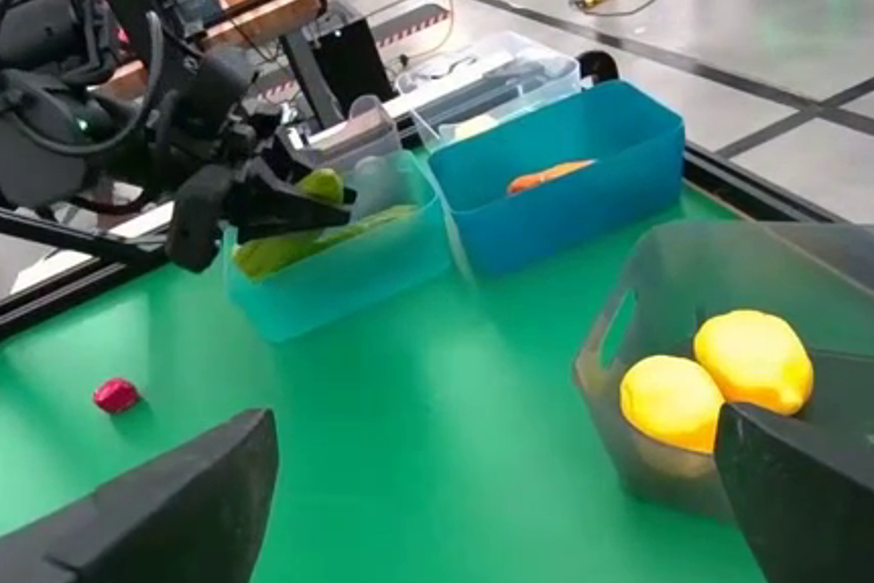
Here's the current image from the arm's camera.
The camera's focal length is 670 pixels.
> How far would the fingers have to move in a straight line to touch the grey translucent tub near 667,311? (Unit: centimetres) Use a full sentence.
The gap between the jaw tips and the grey translucent tub near 667,311 is about 32.2 centimetres.
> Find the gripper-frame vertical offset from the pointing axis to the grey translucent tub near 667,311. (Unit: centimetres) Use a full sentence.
For the arm to point straight at the grey translucent tub near 667,311, its up/down shift in the end effector's frame is 7.4 centimetres down.
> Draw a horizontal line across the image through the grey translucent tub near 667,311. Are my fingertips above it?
No.
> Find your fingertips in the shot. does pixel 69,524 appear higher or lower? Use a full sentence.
Pixel 69,524 is lower in the shot.
